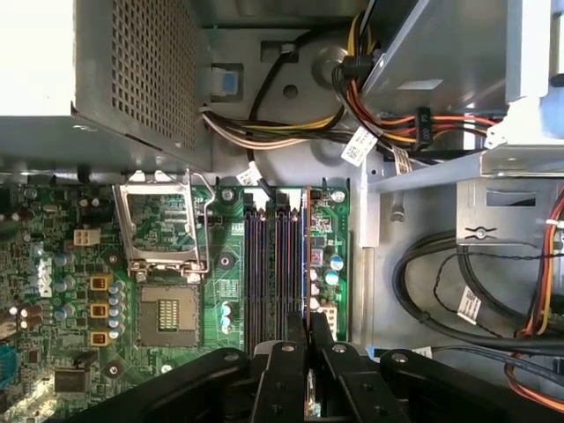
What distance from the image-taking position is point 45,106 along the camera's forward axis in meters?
0.09

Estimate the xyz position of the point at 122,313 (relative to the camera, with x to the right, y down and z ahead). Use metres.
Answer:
(-0.108, 0.066, 0.233)

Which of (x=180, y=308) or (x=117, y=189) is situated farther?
(x=180, y=308)

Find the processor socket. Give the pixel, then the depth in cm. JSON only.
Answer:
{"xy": [168, 313], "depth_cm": 23.1}

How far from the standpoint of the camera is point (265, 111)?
0.24 metres

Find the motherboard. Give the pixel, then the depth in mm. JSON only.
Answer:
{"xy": [52, 264], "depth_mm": 233}

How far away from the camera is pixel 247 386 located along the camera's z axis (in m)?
0.10

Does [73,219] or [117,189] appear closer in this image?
[117,189]

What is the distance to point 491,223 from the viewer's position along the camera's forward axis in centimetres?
18.4

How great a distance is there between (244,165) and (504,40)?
15.9cm

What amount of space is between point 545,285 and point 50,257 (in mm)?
298

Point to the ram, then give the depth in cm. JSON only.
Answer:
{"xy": [307, 256], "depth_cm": 22.1}

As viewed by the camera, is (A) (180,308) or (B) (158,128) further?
(A) (180,308)

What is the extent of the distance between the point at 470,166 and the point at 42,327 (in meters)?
0.27

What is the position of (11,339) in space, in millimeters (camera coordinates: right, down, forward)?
(-185, 85, 235)

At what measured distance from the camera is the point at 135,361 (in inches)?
9.20

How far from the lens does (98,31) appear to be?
0.10m

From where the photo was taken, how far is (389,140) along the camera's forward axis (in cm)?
20.2

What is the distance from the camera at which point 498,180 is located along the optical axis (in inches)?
7.26

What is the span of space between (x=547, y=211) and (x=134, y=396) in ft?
0.68
